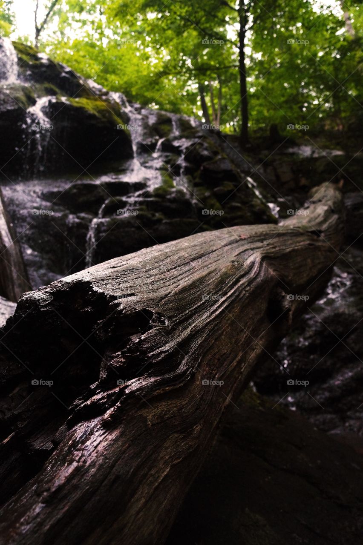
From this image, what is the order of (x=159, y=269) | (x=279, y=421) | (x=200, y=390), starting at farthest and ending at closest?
(x=279, y=421) → (x=159, y=269) → (x=200, y=390)

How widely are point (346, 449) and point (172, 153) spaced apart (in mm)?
7092

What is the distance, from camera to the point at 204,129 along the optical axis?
9.21 metres

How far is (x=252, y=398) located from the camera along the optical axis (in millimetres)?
4086

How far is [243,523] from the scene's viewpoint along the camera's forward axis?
2.02 metres

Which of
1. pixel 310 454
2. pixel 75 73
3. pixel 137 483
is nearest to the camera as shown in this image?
pixel 137 483

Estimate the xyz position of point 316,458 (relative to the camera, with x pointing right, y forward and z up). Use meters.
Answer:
(1.28, 2.99, -1.76)

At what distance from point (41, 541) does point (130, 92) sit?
13258 mm

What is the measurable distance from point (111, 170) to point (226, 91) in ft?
27.4

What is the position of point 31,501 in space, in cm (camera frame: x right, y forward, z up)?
(-46, 98, -71)

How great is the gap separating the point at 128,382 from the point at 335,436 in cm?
383

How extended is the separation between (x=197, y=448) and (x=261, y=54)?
1110cm

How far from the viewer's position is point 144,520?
3.58ft

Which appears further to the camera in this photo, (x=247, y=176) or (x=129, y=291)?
(x=247, y=176)

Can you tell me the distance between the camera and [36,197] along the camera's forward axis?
6523 millimetres

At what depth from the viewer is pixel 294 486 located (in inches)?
98.5

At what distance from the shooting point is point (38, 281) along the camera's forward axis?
5.45 m

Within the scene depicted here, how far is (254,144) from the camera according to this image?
10719mm

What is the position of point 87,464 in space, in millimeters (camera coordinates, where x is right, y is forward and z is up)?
(-315, 1054, -641)

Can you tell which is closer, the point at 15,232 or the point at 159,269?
the point at 159,269

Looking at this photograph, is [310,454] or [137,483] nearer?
[137,483]

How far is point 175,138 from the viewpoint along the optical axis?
8.37 metres

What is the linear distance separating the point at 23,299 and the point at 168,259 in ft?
3.28
